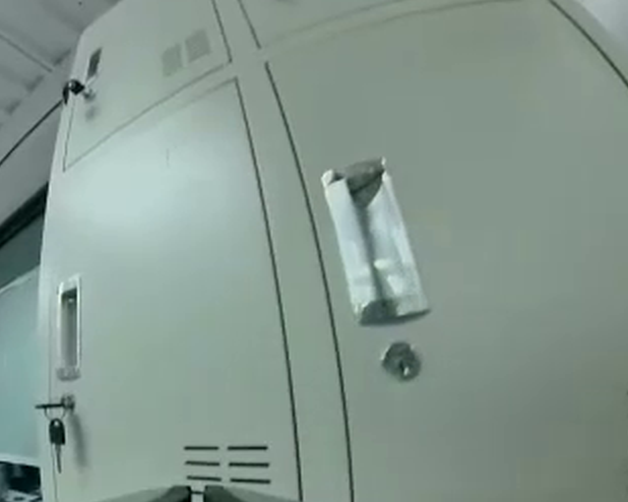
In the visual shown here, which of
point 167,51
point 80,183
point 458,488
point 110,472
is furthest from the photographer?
point 167,51

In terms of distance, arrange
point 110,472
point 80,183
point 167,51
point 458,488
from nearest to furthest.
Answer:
point 458,488 → point 110,472 → point 80,183 → point 167,51

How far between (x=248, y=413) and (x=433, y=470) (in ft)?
0.378

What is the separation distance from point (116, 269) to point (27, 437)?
5.902 ft

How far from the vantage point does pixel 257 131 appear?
258 mm

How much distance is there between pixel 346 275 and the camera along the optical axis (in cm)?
19.9

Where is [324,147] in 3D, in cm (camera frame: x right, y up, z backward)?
(0.9, 7.5, -23.7)

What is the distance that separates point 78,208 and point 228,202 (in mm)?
202

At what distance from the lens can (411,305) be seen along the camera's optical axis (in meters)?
0.185

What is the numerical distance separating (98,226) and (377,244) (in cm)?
26.3

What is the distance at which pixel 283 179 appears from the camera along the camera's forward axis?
0.234m

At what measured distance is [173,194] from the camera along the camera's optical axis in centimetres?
25.6

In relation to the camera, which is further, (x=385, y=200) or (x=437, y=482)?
(x=385, y=200)

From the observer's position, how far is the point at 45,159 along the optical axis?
4.710 feet

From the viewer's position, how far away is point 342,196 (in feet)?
0.721

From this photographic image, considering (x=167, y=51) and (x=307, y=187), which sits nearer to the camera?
(x=307, y=187)

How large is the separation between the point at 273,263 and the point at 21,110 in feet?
7.159

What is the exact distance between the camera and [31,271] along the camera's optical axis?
1.383m

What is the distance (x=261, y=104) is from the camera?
268 mm

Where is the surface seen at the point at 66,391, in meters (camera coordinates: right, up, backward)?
(-0.232, -0.128, -0.207)

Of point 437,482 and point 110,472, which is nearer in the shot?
point 437,482

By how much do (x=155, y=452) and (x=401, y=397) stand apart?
0.177 m

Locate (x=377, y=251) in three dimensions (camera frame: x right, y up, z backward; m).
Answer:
(0.039, 0.000, -0.201)
